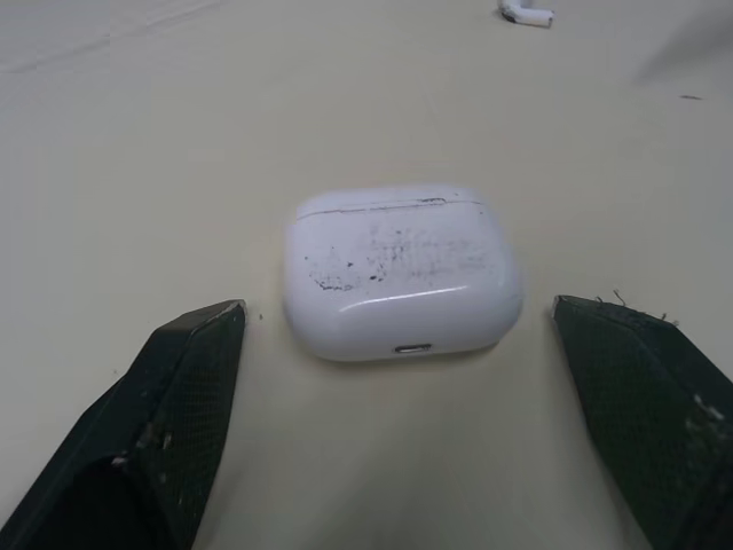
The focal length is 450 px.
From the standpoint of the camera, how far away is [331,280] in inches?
3.47

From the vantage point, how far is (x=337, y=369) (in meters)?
0.10

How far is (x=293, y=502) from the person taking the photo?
82 mm

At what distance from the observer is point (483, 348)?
10.3cm

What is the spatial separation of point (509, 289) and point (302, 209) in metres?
0.05

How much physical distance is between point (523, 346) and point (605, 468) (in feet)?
0.09

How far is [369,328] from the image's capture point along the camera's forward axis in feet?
0.28

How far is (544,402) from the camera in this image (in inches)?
3.74

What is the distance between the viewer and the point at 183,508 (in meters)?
0.07

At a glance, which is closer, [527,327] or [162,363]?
[162,363]

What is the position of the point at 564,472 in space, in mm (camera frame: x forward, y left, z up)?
(86, -37, -37)

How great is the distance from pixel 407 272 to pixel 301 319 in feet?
0.07

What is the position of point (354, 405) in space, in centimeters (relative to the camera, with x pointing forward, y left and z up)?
(9.5, 0.4, -2.7)

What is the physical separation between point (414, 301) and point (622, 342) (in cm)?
3.6

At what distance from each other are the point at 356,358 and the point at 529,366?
3.9cm

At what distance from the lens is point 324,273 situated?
8.9 cm

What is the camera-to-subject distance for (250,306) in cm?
10.7

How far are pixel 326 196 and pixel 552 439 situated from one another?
0.07 m

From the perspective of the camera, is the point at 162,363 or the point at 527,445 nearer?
the point at 162,363

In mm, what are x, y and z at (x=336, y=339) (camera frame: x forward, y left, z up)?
(86, 7, -12)
